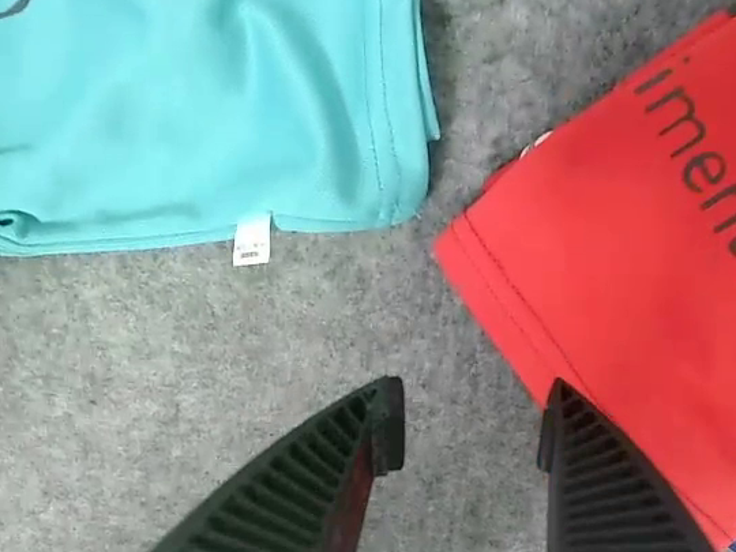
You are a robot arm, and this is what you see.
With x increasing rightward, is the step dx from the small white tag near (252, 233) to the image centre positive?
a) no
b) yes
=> b
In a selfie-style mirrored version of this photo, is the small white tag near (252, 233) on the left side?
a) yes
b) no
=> b
